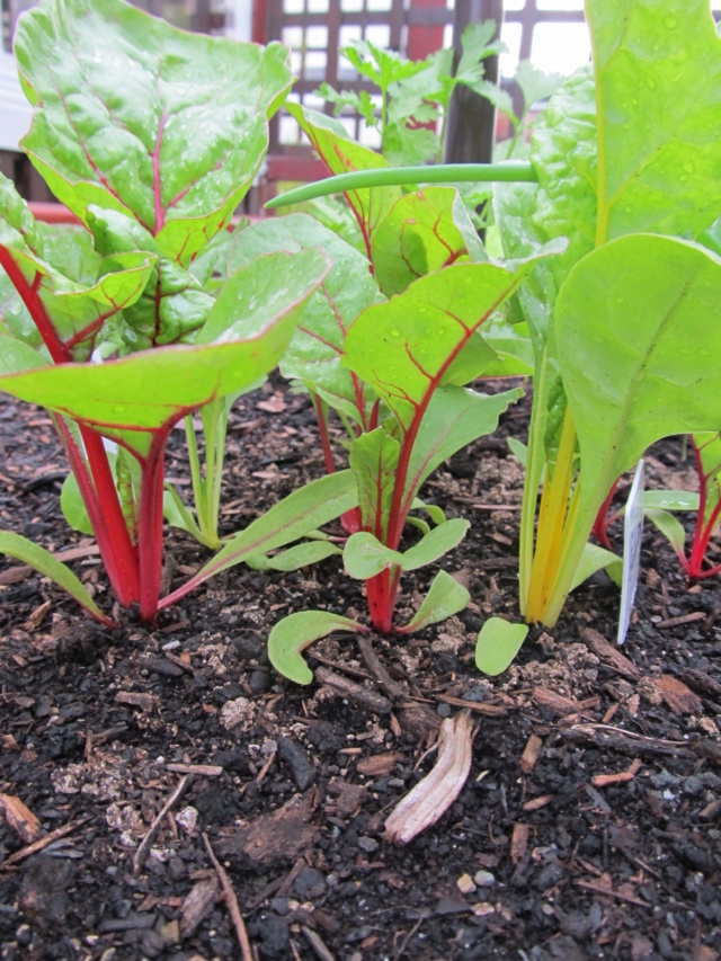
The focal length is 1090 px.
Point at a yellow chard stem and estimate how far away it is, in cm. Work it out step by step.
Pixel: (551, 525)
Opposite edges: (533, 622), (569, 410)
Apparent size = √((569 − 533)² + (622 − 410)²) = 215 px
Actual size ≈ 6.9 cm
Distance = focal length × actual size / apparent size = 1090 × 6.9 / 215 = 35.0 cm
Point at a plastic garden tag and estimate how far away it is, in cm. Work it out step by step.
Pixel: (630, 553)
Opposite edges: (621, 643), (641, 459)
Apparent size = √((641 − 621)² + (643 − 459)²) = 185 px
Actual size ≈ 5.8 cm
Distance = focal length × actual size / apparent size = 1090 × 5.8 / 185 = 34.2 cm
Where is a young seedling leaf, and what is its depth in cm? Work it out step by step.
Pixel: (279, 525)
Opposite edges: (160, 604), (354, 480)
Apparent size = √((354 − 160)² + (604 − 480)²) = 230 px
Actual size ≈ 7.4 cm
Distance = focal length × actual size / apparent size = 1090 × 7.4 / 230 = 35.1 cm
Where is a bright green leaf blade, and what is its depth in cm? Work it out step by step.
Pixel: (425, 332)
Opposite edges: (368, 382), (531, 260)
Apparent size = √((531 − 368)² + (382 − 260)²) = 204 px
Actual size ≈ 5.4 cm
Distance = focal length × actual size / apparent size = 1090 × 5.4 / 204 = 28.9 cm
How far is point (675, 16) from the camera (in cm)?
27.0
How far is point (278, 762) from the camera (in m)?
0.310
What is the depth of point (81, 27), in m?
0.335
